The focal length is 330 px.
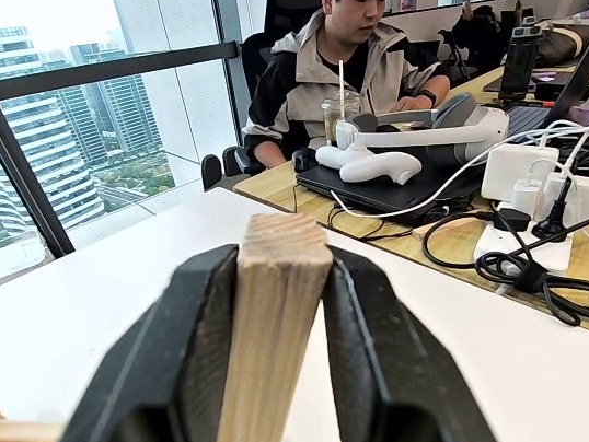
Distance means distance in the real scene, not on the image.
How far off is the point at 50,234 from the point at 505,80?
1728 millimetres

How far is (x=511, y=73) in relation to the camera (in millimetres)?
1078

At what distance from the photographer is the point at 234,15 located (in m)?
1.62

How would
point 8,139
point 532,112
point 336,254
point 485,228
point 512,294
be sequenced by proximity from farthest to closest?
point 8,139 → point 532,112 → point 485,228 → point 512,294 → point 336,254

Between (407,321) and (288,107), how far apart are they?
3.600 feet

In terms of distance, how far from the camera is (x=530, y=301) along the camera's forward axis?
36.8 centimetres

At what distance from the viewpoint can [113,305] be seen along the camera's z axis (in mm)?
410

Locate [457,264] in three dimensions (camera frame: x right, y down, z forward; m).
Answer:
(0.200, 0.054, 0.421)

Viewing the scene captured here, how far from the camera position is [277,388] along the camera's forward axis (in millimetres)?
106

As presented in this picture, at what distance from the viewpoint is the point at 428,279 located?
40.2 cm

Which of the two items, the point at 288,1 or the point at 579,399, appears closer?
the point at 579,399

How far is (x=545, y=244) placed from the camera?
40.7 centimetres

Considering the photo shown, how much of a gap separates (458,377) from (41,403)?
0.39 m

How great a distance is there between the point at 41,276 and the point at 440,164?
673 mm

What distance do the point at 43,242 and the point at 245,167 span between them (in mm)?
908

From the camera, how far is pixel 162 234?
555 mm

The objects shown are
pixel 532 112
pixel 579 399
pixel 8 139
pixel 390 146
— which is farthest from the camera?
pixel 8 139

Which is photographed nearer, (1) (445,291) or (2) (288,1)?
(1) (445,291)

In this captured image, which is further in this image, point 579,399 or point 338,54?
point 338,54

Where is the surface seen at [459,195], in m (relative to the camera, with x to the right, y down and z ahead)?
(0.252, -0.039, 0.527)

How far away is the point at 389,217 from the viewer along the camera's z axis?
535 millimetres

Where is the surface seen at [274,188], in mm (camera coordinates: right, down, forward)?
(-43, -67, 695)

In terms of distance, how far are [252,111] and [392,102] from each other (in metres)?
0.47
